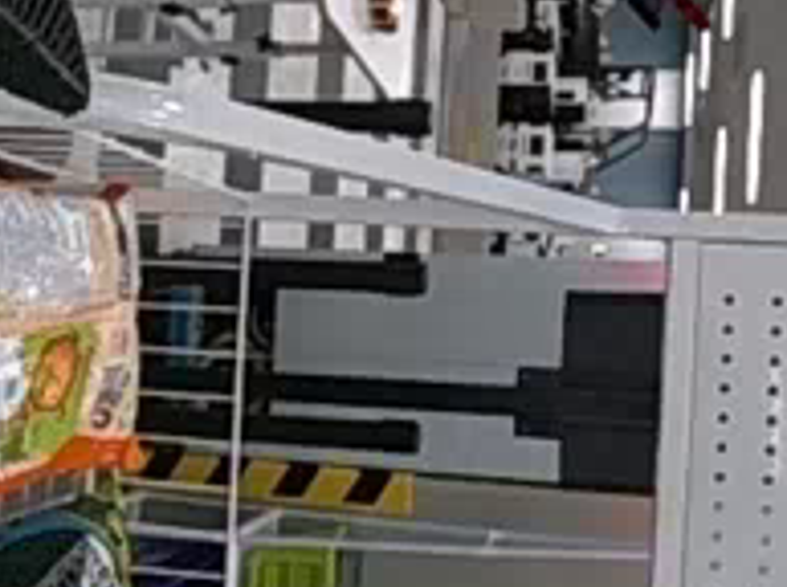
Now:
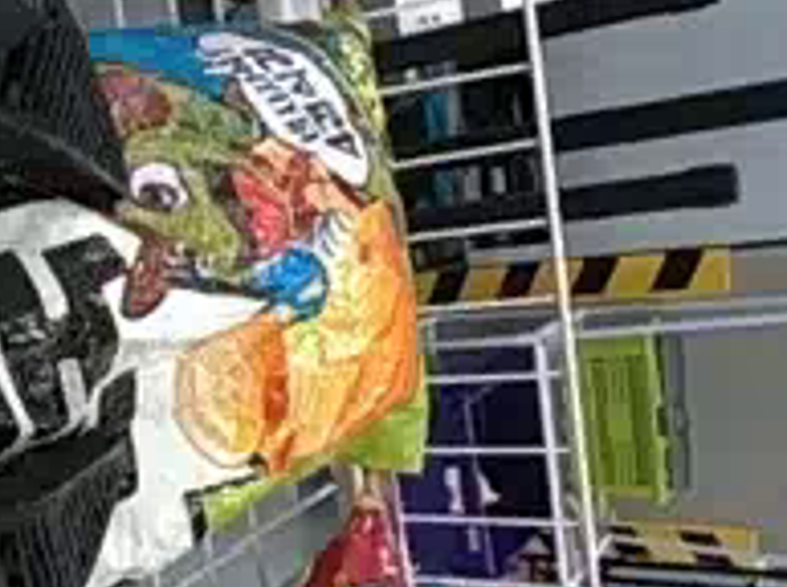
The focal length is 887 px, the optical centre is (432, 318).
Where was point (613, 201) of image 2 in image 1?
[319, 433]
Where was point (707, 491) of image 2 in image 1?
out of view
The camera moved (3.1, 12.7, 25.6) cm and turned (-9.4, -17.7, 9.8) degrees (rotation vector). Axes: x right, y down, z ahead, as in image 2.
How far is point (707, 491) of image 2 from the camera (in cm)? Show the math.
Same point in image 1: out of view, so can't triangulate
Estimated depth ≈ 201.6 cm
